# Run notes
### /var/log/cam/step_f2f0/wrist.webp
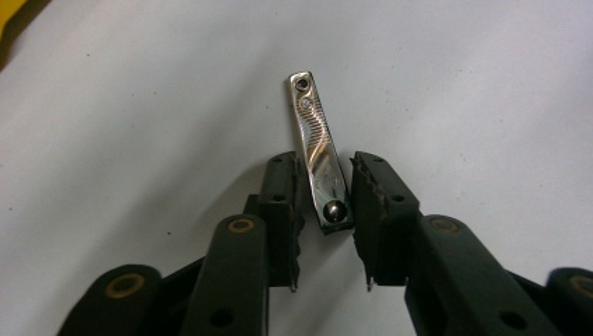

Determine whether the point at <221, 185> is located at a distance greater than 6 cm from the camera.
yes
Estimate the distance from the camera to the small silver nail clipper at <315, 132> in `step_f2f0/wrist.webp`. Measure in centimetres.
10.3 cm
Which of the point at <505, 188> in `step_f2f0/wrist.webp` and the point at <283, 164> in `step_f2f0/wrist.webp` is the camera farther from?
the point at <505, 188> in `step_f2f0/wrist.webp`
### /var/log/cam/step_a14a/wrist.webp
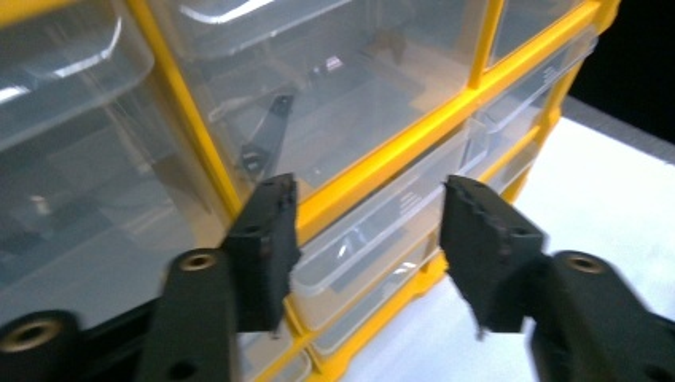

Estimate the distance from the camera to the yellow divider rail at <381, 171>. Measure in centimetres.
13.6 cm
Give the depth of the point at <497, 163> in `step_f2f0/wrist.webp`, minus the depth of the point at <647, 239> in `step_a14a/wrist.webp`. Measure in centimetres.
-22.7 cm
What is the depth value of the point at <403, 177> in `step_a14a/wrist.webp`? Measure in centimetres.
14.7 cm
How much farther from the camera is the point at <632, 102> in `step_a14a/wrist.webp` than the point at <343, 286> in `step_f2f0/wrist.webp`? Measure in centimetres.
102.3 cm
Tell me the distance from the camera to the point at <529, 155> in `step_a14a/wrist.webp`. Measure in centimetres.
28.2 cm
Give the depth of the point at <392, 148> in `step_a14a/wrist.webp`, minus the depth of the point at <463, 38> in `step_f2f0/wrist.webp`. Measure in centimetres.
2.4 cm
